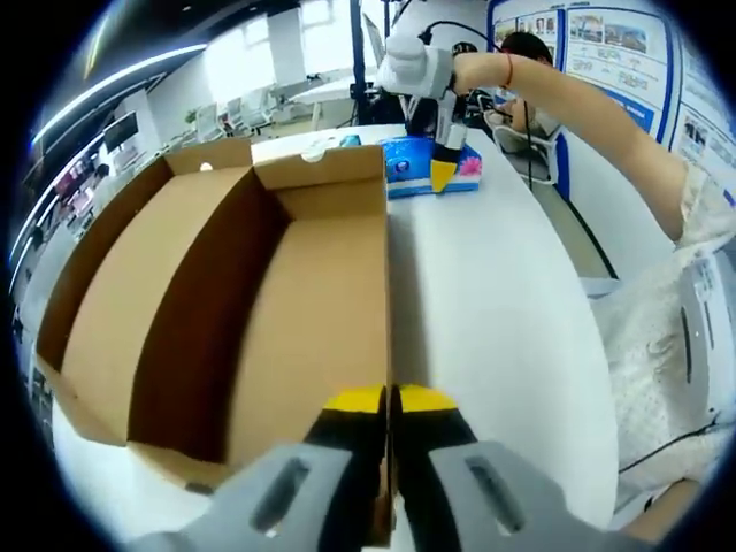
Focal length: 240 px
The camera sees pixel (317, 342) at a depth of 169 millimetres.
The camera sees pixel (547, 435) at a depth of 123 millimetres.
The camera sees pixel (473, 363) at a depth of 169 millimetres.
The camera sees pixel (196, 170) at a depth of 198 millimetres.
The camera sees pixel (485, 123) at a depth of 1007 millimetres.
The camera sees pixel (354, 322) at a depth of 179 millimetres.
